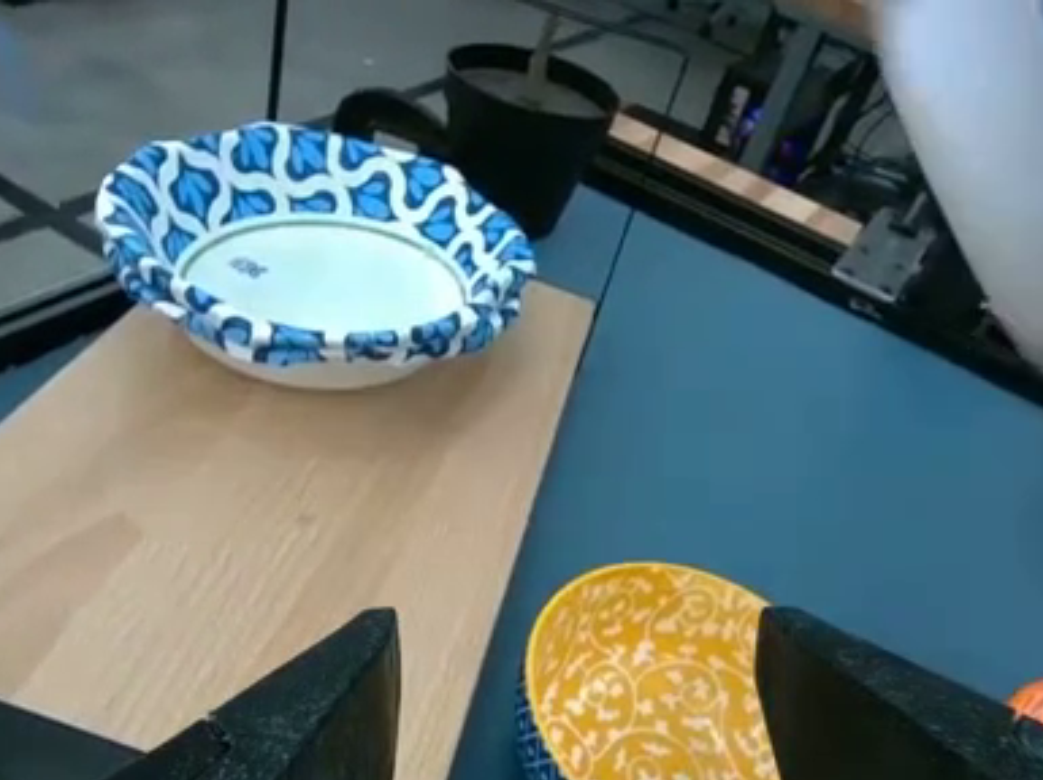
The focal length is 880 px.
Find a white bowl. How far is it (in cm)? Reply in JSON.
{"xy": [310, 242], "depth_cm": 42.7}
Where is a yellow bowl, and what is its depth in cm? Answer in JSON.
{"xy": [646, 756], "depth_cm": 32.7}
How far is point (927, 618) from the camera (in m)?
0.456
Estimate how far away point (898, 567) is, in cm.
48.0
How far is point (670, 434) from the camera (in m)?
0.517
